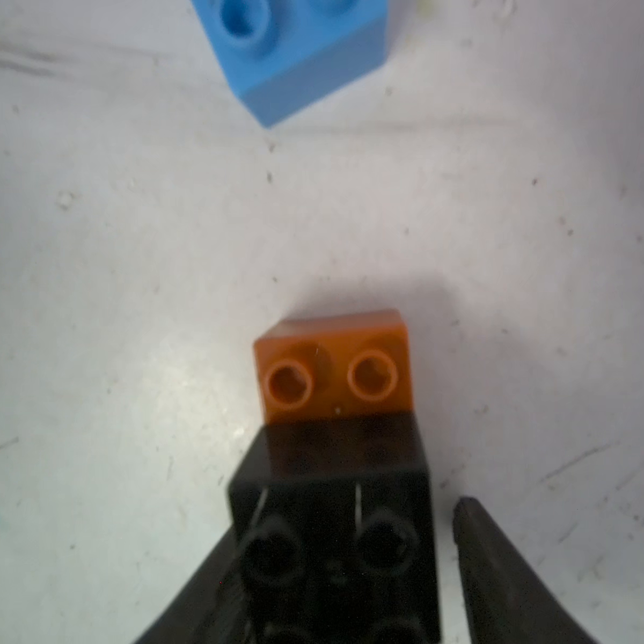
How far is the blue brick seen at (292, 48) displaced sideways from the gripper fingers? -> Roughly 1.3 cm left.
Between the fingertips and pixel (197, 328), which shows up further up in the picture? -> Pixel (197, 328) is further up in the picture.
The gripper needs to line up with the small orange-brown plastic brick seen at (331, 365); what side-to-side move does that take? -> 0.6 cm left, more or less.
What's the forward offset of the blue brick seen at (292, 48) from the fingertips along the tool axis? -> Roughly 1.5 cm.
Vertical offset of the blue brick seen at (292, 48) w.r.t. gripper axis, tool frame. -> 9.9 cm up.
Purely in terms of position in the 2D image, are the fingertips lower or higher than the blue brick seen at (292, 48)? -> In the 2D image, the fingertips appear lower than the blue brick seen at (292, 48).
